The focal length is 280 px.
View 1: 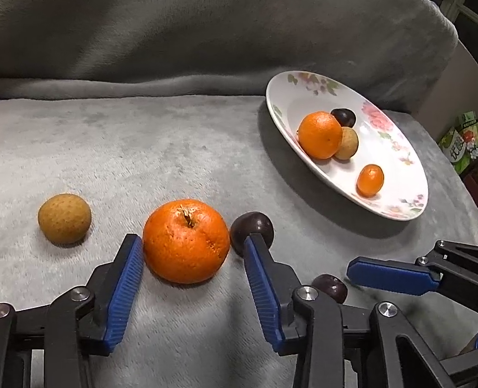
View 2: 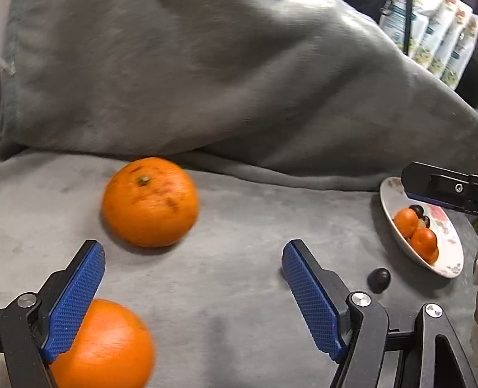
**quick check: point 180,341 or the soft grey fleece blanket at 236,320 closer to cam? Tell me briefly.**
Should be point 180,341.

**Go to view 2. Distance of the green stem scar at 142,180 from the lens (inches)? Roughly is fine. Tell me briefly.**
7 in or so.

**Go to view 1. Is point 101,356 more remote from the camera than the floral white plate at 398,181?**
no

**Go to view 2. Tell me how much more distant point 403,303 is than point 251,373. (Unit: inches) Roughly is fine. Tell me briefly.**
Around 3 in, I think.

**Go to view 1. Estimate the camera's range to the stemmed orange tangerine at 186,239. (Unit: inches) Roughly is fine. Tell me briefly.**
Depth: 5 in.

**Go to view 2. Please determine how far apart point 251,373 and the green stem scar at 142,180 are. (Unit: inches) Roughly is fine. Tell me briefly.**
Around 6 in.

